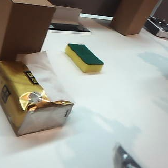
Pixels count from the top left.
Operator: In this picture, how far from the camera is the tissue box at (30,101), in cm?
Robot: 38.0 cm.
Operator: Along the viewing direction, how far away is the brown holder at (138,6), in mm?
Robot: 1030 mm.
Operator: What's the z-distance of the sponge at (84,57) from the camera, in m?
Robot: 0.668 m.
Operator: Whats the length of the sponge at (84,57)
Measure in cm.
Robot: 12.0 cm.
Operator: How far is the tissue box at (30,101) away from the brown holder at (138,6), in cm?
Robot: 82.0 cm.
